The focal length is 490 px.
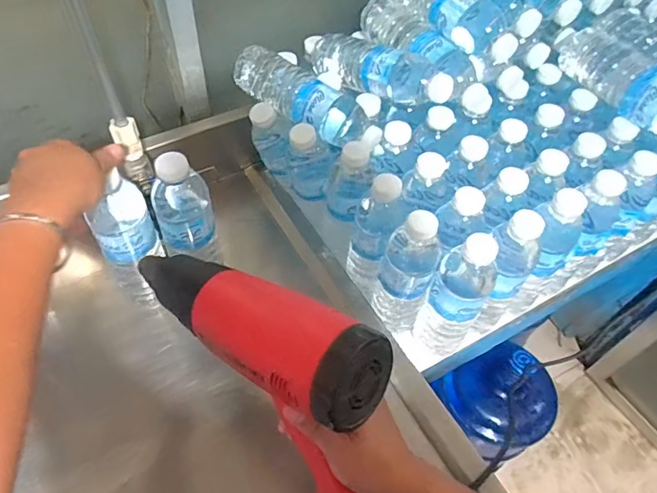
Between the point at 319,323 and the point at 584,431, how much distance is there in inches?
55.16

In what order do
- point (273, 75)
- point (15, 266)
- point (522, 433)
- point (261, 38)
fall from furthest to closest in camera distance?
point (522, 433)
point (261, 38)
point (273, 75)
point (15, 266)

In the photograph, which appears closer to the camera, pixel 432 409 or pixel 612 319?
pixel 432 409

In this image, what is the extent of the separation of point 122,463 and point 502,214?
604 mm

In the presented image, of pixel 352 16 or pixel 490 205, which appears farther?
pixel 352 16

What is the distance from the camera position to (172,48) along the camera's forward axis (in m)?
0.660

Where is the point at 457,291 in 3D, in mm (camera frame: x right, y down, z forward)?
(136, 47, 518)

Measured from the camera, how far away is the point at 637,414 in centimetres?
143.7

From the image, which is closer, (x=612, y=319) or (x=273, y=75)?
(x=273, y=75)

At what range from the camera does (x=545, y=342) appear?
63.73 inches

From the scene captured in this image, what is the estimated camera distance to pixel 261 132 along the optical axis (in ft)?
1.994

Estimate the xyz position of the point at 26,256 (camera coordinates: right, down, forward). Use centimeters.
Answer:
(-18.8, 0.6, 29.6)

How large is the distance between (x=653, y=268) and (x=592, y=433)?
526 millimetres

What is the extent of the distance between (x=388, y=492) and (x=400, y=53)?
1.527ft

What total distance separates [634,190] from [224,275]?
1.639 feet

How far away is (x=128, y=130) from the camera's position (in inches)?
20.12

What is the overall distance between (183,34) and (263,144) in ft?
0.639

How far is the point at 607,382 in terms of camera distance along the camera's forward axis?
1.472 m

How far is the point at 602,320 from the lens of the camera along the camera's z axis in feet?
4.717

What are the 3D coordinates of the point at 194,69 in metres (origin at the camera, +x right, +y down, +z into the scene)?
(-0.187, -0.247, 0.671)

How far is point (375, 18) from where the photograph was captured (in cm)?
65.6

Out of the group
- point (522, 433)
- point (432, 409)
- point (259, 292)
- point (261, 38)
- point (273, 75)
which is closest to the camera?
point (259, 292)

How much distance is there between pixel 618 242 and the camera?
71.8 centimetres
